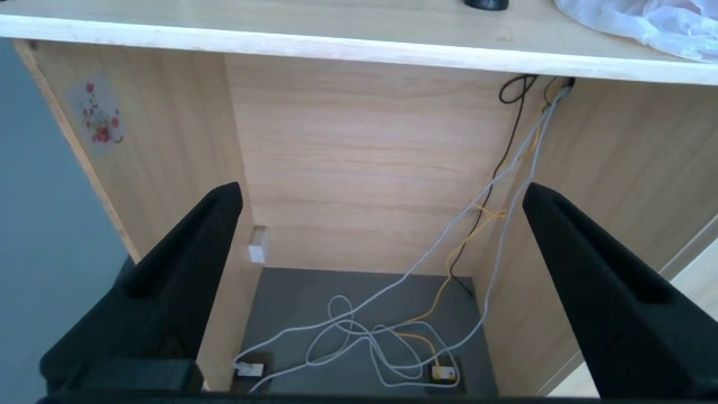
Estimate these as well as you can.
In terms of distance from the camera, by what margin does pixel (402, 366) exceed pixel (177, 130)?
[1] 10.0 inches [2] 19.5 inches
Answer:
2
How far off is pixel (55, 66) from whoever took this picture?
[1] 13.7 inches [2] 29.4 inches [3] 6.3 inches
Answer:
1
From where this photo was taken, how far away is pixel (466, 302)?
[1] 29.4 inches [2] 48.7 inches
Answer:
2
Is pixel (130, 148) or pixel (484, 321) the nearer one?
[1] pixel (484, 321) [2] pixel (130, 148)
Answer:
2
